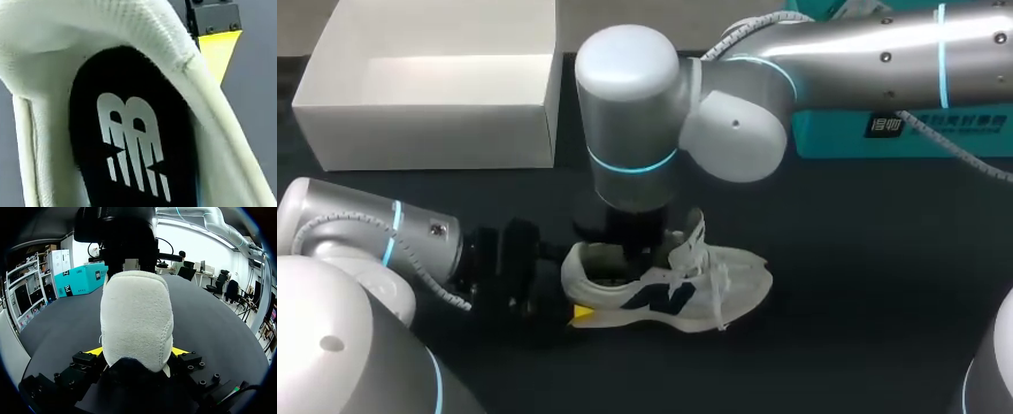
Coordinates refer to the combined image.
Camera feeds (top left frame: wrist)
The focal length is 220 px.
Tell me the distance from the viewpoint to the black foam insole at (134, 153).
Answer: approximately 11.3 centimetres
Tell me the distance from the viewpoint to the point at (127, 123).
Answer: approximately 11.4 centimetres
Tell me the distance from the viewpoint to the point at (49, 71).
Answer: approximately 10.4 centimetres
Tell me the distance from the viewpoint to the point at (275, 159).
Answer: approximately 13.0 centimetres
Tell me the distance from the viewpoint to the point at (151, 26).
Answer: approximately 7.0 centimetres
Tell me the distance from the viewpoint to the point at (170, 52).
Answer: approximately 7.1 centimetres
